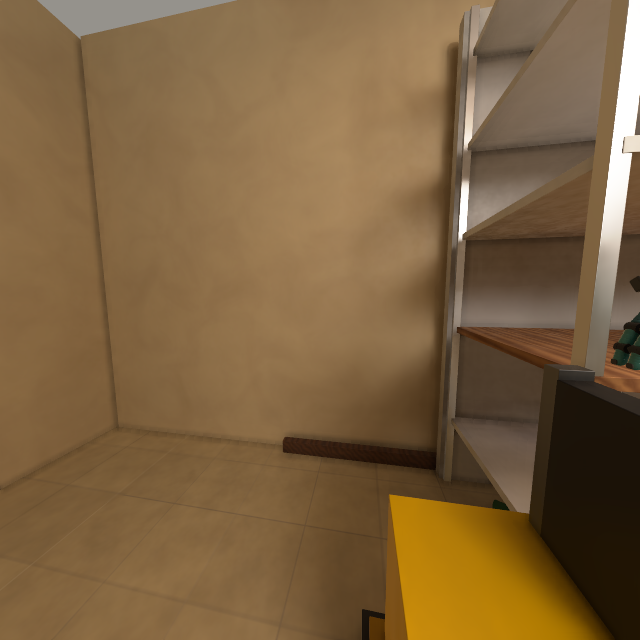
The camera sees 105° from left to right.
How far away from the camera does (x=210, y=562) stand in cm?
93.1

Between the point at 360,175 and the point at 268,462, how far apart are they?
1.779 metres

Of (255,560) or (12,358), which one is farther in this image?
(12,358)

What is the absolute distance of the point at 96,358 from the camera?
1731mm

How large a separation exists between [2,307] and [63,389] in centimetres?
57.5

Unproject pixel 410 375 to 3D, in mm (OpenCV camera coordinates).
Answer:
(540, 331, 1447)

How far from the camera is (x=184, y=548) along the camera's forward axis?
98.2cm

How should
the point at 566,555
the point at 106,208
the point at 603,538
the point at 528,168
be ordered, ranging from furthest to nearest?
the point at 106,208 → the point at 528,168 → the point at 566,555 → the point at 603,538

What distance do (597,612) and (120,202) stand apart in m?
2.551

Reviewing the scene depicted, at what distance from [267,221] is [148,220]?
0.850 meters

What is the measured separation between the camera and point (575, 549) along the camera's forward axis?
42.3 centimetres

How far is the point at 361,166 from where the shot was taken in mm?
1370

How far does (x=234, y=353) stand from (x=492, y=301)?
1.533 m

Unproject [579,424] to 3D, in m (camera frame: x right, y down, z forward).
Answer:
(0.449, 0.181, 0.420)

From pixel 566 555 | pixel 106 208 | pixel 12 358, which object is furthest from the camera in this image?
pixel 106 208

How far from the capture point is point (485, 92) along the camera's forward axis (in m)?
1.122

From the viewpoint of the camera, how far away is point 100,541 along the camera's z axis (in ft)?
3.316

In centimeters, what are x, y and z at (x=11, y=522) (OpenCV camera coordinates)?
(-139.5, 91.6, 109.6)

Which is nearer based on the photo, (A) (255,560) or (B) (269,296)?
(A) (255,560)

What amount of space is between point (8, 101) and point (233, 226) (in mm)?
1263

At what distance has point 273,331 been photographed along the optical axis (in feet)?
5.148

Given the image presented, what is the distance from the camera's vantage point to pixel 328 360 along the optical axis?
1.526 metres

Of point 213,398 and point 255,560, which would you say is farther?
point 213,398
